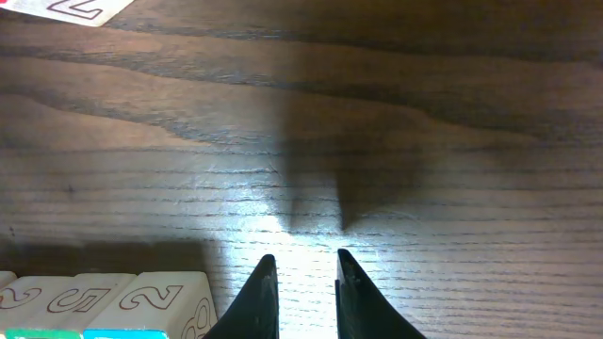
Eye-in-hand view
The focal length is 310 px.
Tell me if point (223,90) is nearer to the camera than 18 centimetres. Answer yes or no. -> yes
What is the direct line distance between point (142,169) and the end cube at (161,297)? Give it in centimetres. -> Around 4.6 centimetres.
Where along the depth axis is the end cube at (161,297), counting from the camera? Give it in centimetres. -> Approximately 10.8 centimetres.
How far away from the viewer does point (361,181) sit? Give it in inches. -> Point (361,181) sits about 4.0 inches away.
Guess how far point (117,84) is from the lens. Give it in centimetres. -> Its depth is about 10.4 centimetres.
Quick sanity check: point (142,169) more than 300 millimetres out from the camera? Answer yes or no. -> no
